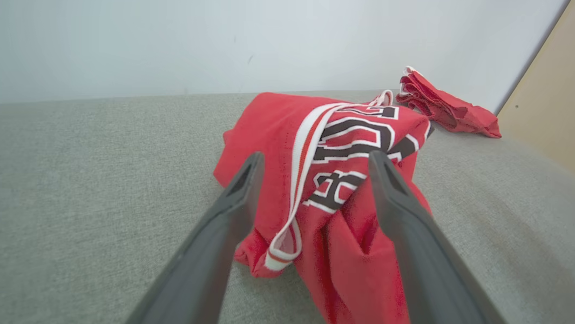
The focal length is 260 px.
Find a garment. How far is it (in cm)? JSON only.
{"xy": [460, 116], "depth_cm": 36.9}
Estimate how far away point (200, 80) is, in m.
0.48
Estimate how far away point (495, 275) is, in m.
0.21
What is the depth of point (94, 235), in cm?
15.3
